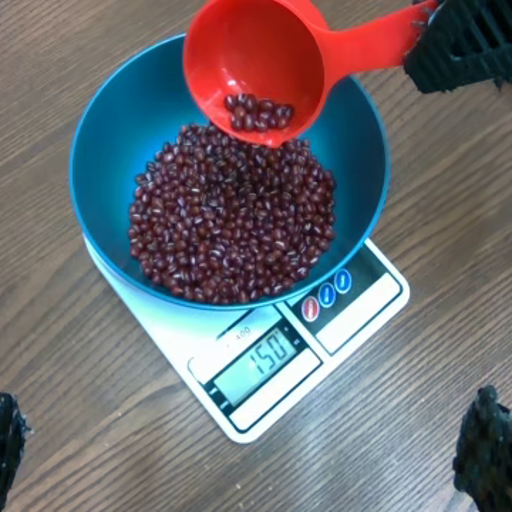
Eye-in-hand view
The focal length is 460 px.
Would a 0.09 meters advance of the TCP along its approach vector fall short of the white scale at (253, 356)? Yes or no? Yes
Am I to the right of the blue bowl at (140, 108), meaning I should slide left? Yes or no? Yes
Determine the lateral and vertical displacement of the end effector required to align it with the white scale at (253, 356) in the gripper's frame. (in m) Right 0.004 meters, down 0.112 meters
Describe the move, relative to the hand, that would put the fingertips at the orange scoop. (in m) Right 0.007 meters, up 0.065 meters, forward 0.140 meters
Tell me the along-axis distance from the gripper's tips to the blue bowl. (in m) Around 0.230 meters
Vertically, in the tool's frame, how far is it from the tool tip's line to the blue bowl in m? Up 0.028 meters
